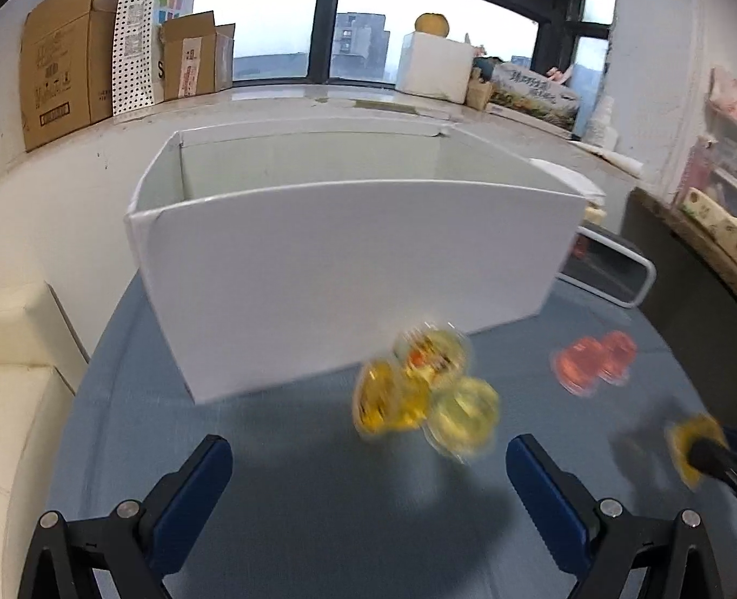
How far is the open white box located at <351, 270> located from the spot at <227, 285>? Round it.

6 cm

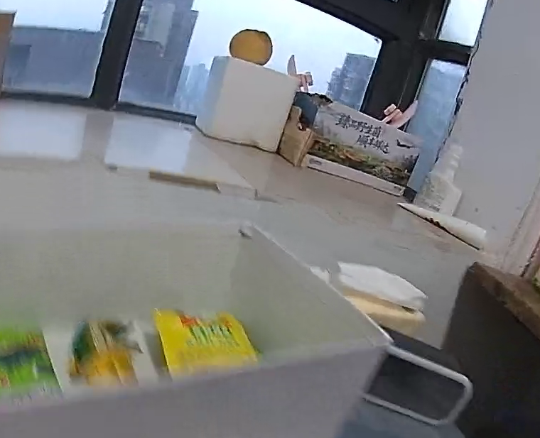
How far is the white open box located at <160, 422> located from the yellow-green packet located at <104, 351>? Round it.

15 cm

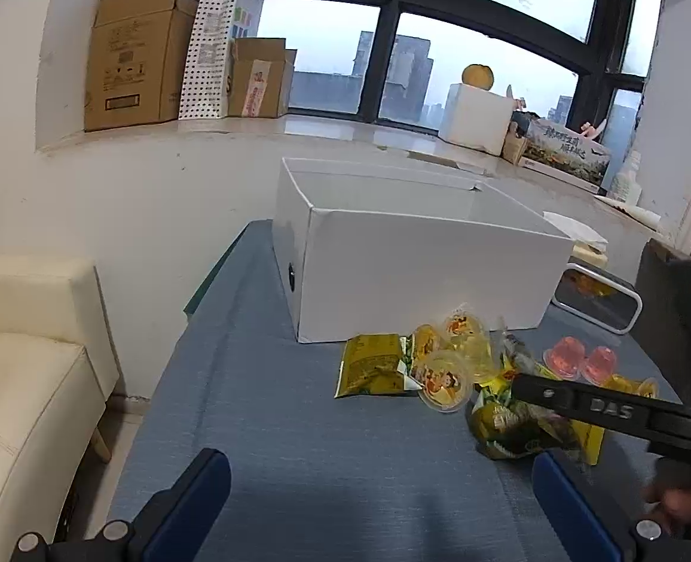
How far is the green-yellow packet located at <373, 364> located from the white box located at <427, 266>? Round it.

10 cm

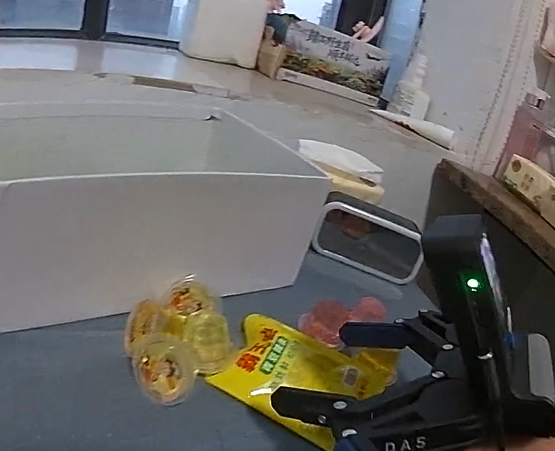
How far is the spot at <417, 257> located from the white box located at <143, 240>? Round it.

34 cm

